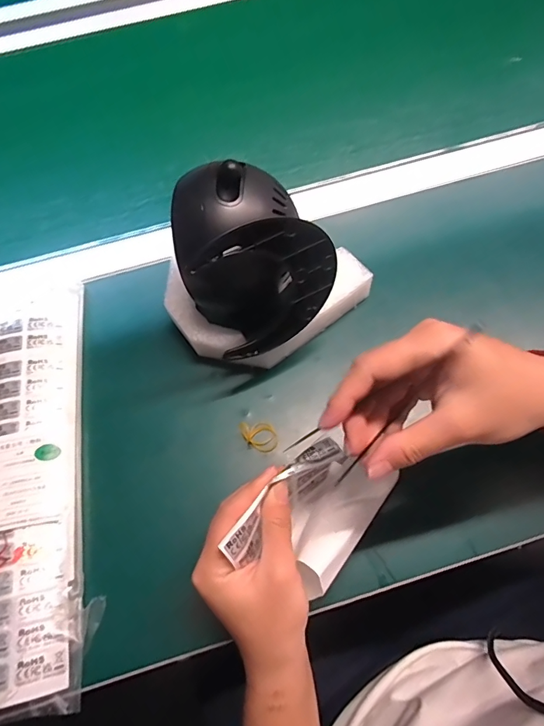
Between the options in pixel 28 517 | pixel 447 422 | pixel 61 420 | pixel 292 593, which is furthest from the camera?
pixel 61 420

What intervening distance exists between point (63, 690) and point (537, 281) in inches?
20.92

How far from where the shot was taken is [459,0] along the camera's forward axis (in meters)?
0.833

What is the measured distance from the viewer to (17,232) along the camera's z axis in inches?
42.71

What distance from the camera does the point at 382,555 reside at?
328 millimetres

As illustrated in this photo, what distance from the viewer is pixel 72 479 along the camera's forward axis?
0.351 m

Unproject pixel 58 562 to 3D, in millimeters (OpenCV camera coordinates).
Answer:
(-161, 150, 322)

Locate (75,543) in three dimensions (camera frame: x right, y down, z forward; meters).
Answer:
(-0.155, 0.141, 0.336)

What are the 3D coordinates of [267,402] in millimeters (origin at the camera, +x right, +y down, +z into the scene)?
(-4, 35, 380)

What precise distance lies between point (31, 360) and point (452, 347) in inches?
13.66

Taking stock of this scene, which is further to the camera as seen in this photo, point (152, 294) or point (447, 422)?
point (152, 294)

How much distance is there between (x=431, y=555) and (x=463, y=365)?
7.21 inches

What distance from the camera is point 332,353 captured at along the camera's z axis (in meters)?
0.396

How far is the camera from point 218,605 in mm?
262

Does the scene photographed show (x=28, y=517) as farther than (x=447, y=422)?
Yes

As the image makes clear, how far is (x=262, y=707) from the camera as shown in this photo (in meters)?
0.261

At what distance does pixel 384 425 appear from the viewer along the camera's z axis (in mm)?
255

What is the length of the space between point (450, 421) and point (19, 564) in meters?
0.315

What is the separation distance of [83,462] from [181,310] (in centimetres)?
15.5

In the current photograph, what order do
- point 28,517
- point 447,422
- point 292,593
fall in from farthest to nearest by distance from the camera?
point 28,517
point 292,593
point 447,422

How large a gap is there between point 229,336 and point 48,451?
0.174 m

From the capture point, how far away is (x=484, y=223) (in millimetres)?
454

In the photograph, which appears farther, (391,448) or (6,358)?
(6,358)
